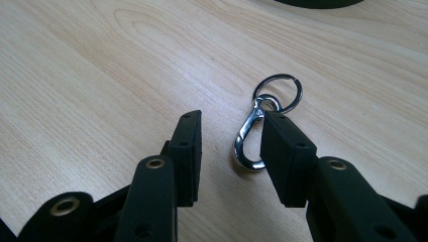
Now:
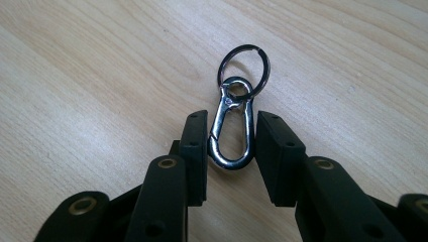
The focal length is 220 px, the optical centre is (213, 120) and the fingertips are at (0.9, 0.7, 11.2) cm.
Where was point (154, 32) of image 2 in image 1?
[204, 60]
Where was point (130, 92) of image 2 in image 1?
[182, 103]
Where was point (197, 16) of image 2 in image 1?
[238, 50]
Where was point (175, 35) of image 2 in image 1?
[221, 63]
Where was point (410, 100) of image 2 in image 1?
[427, 116]
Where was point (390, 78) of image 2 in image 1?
[404, 98]
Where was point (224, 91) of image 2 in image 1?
[258, 104]
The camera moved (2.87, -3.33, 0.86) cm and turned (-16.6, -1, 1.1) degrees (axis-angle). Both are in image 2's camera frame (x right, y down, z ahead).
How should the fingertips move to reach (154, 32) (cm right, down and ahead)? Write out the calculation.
Match in image 1: (204, 60)
Lens distortion: small
Without the rotation = (204, 60) rotated by (16.6, 1, -1.1) degrees = (205, -16)
Shift in x = 205 − 154 = 51 px
Pixels from centre = 205 − 213 = -8 px
Depth = (focal length × move right − pixels from centre × move ahead) ÷ shift = (220 × 2.87 − (-8) × 0.86) ÷ 51 = (631.4 − (-6.88)) ÷ 51 = 638.28 ÷ 51 = 12.5 cm
Right of the camera = (x − centre x) × depth ÷ focal length = (154 − 213) × 12.5 ÷ 220 = -3.4 cm
Down from the camera = (y − centre y) × depth ÷ focal length = (32 − 120) × 12.5 ÷ 220 = -5.0 cm
Offset = (right, down, depth) − fingertips = (-3.4, -5.0, 12.5) − (0.9, 0.7, 11.2) = (-4.3, -5.7, 1.3) cm
Between the fingers? no
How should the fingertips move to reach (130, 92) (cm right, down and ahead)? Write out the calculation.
Match in image 1: (182, 103)
Lens distortion: small
Without the rotation = (182, 103) rotated by (16.6, 1, -1.1) degrees = (183, 36)
Shift in y = 36 − 92 = -56 px
Pixels from centre = 36 − 120 = -84 px
Depth = (focal length × move down − pixels from centre × move ahead) ÷ shift = (220 × (-3.33) − (-84) × 0.86) ÷ (-56) = (-732.6 − (-72.24)) ÷ (-56) = -660.36 ÷ (-56) = 11.8 cm
Right of the camera = (x − centre x) × depth ÷ focal length = (130 − 213) × 11.8 ÷ 220 = -4.5 cm
Down from the camera = (y − centre y) × depth ÷ focal length = (92 − 120) × 11.8 ÷ 220 = -1.5 cm
Offset = (right, down, depth) − fingertips = (-4.5, -1.5, 11.8) − (0.9, 0.7, 11.2) = (-5.4, -2.2, 0.6) cm
Between the fingers? no
